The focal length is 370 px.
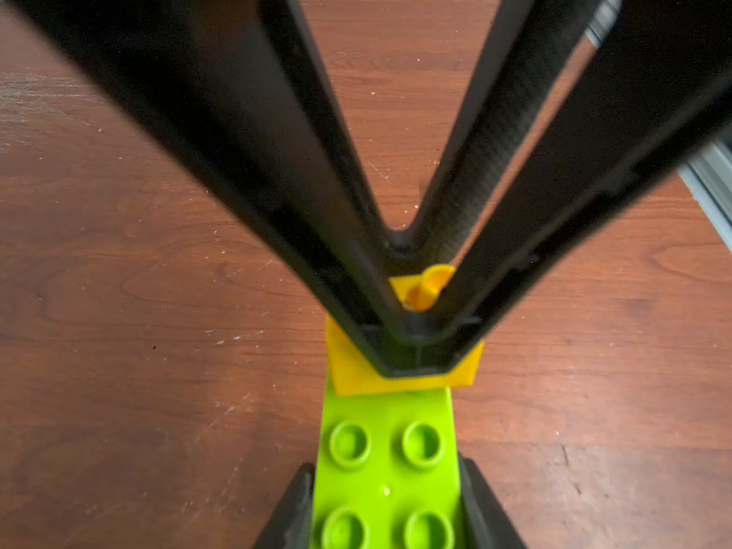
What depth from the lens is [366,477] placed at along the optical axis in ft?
0.292

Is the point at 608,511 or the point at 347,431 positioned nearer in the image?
the point at 347,431

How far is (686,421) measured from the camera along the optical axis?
0.144 meters

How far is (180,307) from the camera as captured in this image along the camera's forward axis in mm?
191

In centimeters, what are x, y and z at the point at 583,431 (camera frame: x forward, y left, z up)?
(14.5, -8.8, -6.0)

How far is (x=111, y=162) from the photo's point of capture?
264 mm

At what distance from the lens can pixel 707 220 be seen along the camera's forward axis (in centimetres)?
20.4

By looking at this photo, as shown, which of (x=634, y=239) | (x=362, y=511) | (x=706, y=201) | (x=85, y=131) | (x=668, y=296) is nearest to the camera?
(x=362, y=511)

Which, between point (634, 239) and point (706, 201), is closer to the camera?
point (634, 239)

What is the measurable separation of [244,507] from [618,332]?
6.90 inches

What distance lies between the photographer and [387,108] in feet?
0.936

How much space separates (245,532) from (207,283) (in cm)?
11.0

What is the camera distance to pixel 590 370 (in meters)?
0.158

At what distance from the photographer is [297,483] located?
0.269ft

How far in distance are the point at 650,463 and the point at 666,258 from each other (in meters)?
0.106

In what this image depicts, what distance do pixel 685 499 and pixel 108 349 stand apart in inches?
9.74

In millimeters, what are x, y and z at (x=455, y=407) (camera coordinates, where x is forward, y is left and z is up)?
(154, -38, -52)

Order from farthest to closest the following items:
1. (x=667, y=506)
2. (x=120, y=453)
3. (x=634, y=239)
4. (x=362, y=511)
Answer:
(x=634, y=239)
(x=120, y=453)
(x=667, y=506)
(x=362, y=511)

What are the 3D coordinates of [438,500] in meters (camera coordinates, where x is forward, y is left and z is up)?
(0.083, -0.017, -0.048)

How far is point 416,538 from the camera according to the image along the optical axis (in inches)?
3.12

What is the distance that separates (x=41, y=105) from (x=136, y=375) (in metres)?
0.281

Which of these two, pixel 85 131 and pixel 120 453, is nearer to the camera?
pixel 120 453
